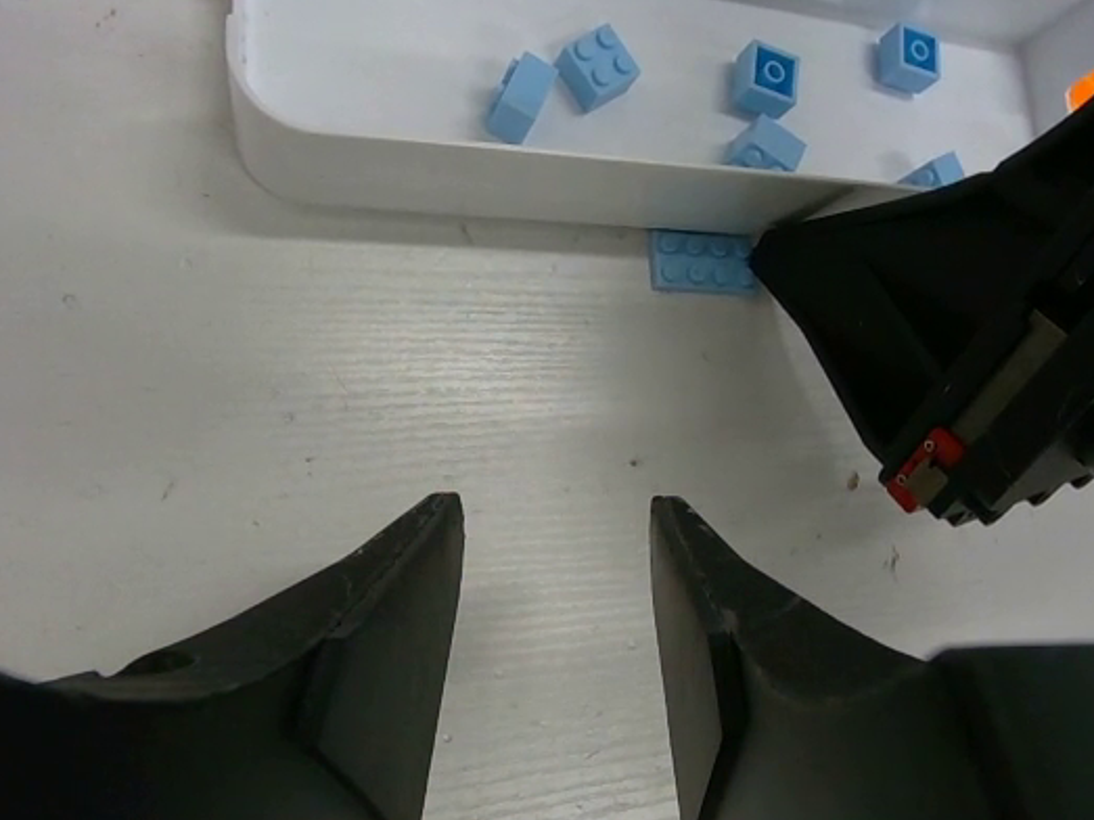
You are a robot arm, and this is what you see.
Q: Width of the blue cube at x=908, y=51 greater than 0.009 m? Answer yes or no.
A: yes
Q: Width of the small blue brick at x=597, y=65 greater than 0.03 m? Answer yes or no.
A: no
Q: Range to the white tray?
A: 0.203 m
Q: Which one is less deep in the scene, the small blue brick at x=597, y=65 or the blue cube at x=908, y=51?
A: the small blue brick
